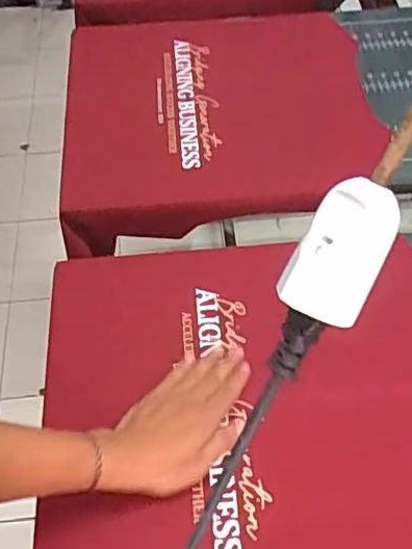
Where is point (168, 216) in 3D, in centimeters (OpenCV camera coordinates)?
(-5.0, -7.6, 84.3)

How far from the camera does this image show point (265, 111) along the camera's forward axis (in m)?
0.871

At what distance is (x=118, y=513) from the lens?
1.800ft

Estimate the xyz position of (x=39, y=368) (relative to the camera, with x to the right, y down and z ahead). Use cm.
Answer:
(-52.6, 29.9, 197.1)

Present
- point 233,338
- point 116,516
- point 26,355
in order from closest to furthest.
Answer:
point 116,516, point 233,338, point 26,355

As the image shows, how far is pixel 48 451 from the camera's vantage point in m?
0.478

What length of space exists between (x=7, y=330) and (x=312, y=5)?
1281 millimetres

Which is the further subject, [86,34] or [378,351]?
[86,34]

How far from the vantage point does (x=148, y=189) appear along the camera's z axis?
2.774 ft

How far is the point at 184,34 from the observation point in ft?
3.527

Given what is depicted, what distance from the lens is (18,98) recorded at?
8.713ft

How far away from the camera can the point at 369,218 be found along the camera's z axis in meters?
0.276

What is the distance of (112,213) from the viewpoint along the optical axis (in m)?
0.800

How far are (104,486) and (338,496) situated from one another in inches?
8.53

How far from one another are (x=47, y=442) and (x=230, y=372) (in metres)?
0.203

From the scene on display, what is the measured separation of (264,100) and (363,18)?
1.018 ft

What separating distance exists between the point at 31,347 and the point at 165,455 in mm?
1501

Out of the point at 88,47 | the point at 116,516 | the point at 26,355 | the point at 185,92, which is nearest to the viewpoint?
the point at 116,516

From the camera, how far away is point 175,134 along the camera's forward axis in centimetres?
89.7

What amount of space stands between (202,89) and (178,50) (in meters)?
0.093

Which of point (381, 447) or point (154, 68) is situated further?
point (154, 68)

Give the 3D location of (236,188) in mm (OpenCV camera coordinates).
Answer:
(41, -111, 822)

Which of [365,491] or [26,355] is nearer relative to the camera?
[365,491]
